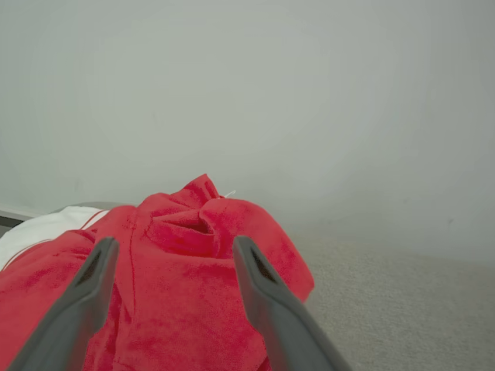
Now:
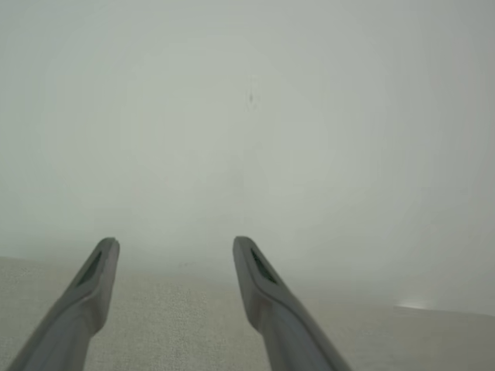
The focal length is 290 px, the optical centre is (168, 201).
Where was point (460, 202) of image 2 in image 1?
out of view
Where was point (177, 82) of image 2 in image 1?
out of view
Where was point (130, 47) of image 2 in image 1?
out of view
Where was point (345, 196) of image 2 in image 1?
out of view
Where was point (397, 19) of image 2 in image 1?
out of view
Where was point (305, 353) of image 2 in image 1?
on the gripper
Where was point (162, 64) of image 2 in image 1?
out of view
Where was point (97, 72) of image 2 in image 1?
out of view
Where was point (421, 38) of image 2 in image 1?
out of view
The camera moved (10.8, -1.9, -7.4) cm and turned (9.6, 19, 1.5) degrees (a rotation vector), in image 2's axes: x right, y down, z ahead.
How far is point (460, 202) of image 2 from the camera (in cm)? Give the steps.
In image 1: out of view, so can't triangulate
Estimated depth: about 60.4 cm
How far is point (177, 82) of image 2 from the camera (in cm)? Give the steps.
In image 1: out of view, so can't triangulate
Estimated depth: about 50.1 cm
